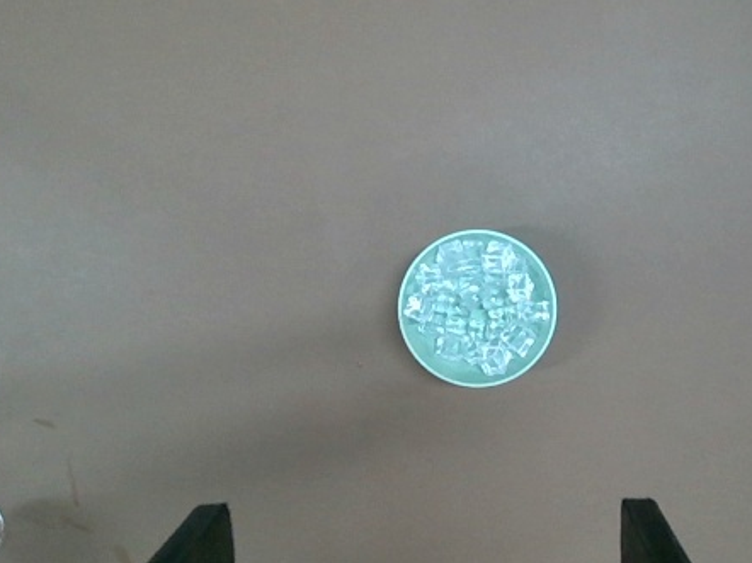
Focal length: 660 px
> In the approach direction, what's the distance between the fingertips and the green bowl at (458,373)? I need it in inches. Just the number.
15.7
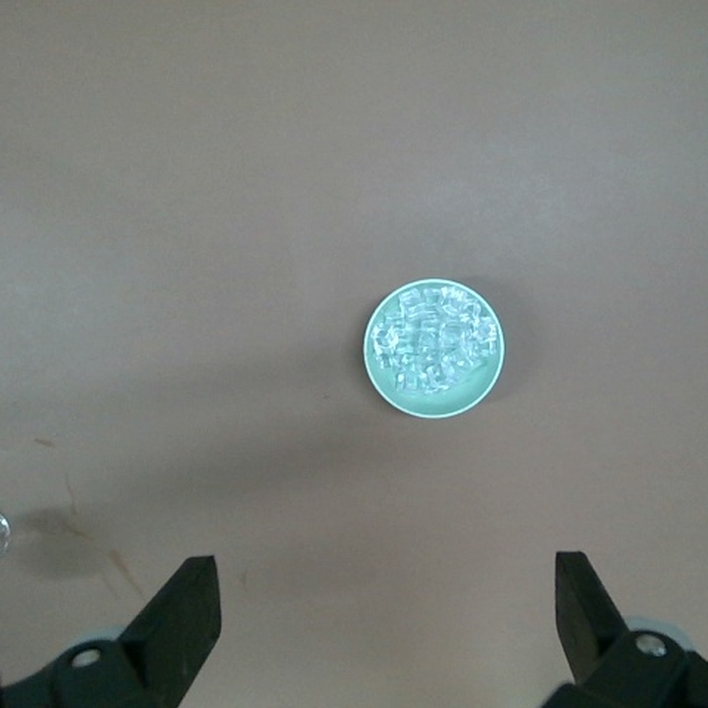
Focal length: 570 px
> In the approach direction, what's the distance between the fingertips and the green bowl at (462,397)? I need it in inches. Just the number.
15.6
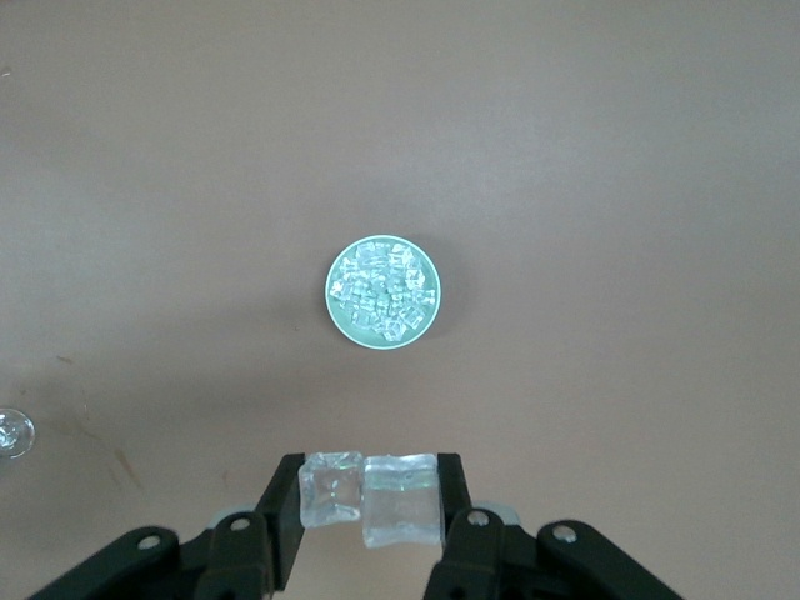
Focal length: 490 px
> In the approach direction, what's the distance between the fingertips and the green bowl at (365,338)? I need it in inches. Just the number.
16.3
